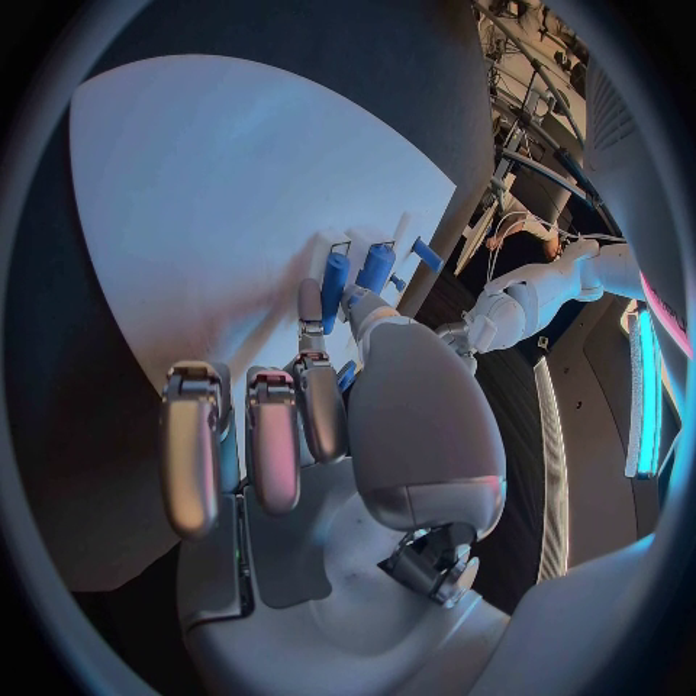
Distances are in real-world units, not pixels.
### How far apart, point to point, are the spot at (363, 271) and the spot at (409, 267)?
Around 17.0 cm, point to point.

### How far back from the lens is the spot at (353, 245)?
About 12.9 cm from the camera.

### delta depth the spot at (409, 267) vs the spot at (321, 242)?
Just about 16.5 cm.

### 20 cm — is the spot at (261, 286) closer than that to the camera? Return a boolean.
True

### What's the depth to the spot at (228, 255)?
About 7.9 cm from the camera.

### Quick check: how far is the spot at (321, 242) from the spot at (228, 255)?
Somewhere around 5.7 cm.

